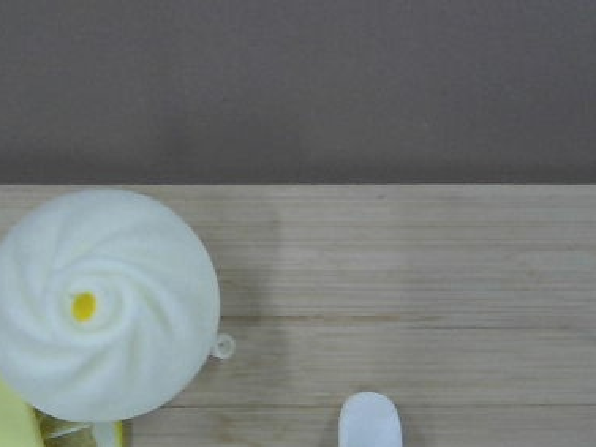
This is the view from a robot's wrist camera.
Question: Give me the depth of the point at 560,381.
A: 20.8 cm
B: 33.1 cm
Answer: A

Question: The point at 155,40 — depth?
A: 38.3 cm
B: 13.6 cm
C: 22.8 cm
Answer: C

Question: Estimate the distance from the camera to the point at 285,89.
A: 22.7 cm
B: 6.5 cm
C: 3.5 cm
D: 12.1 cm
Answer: A

